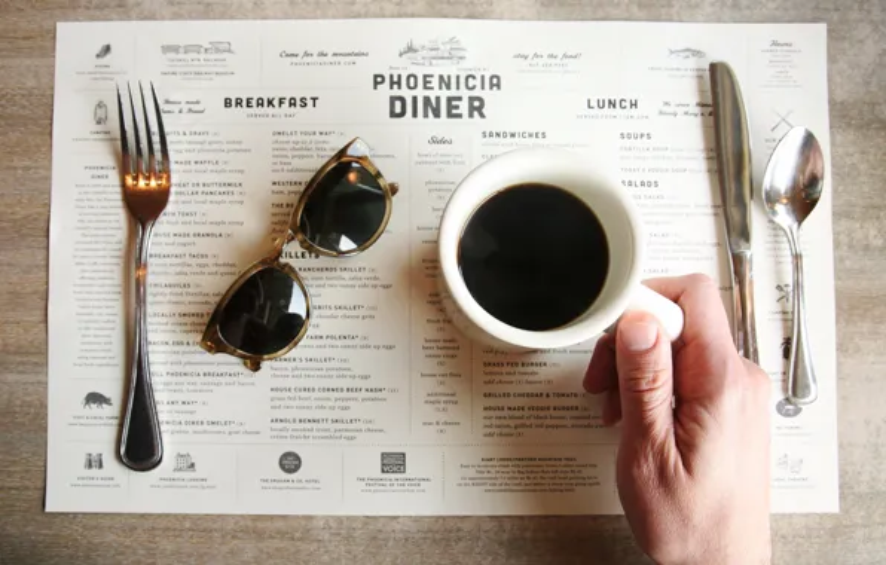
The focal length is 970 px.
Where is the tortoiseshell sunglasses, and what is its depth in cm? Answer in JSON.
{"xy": [317, 229], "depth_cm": 51.5}
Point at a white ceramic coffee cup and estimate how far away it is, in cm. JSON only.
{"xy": [616, 237], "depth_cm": 44.4}
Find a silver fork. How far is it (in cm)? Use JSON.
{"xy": [144, 213], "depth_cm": 53.0}
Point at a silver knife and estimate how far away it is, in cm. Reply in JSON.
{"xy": [735, 198], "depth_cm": 52.7}
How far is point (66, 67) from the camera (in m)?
0.54
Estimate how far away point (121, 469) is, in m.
0.53
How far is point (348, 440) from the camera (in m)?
0.53
